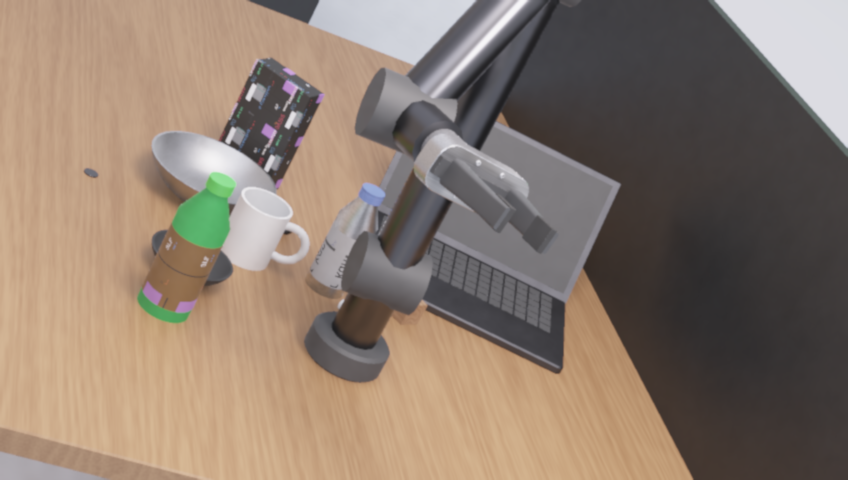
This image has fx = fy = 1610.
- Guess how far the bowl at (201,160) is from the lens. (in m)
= 2.10
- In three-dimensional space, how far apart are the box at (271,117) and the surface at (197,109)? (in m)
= 0.21
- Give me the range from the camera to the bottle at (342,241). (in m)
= 1.94
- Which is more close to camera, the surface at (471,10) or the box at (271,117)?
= surface at (471,10)
